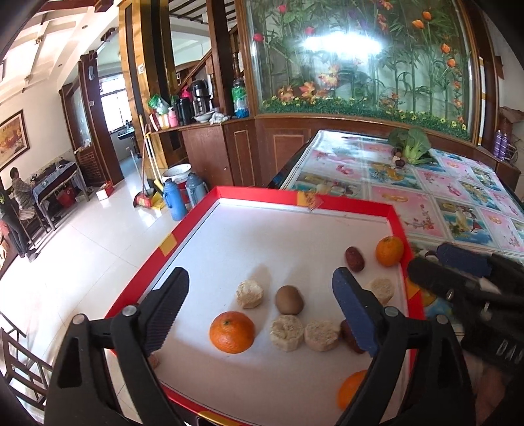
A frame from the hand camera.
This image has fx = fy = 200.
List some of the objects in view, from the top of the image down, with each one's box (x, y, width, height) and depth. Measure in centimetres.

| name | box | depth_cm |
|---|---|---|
| pink bottle | [168, 107, 10, 21] | 138.3 |
| green leafy vegetable | [388, 128, 47, 37] | 37.9 |
| red dustpan | [133, 139, 21, 69] | 183.1 |
| white bucket | [162, 164, 29, 20] | 160.4 |
| gray thermos | [186, 172, 22, 35] | 149.5 |
| blue thermos | [163, 179, 25, 42] | 146.8 |
| red and white tray | [106, 187, 317, 239] | 23.8 |
| dried red date | [345, 246, 20, 26] | 17.1 |
| beige round cookie | [366, 278, 29, 28] | 12.9 |
| beige round cookie | [236, 280, 28, 29] | 15.4 |
| beige round cookie | [270, 315, 34, 37] | 12.3 |
| beige round cookie | [304, 320, 36, 32] | 11.5 |
| dried red date | [340, 320, 25, 34] | 11.7 |

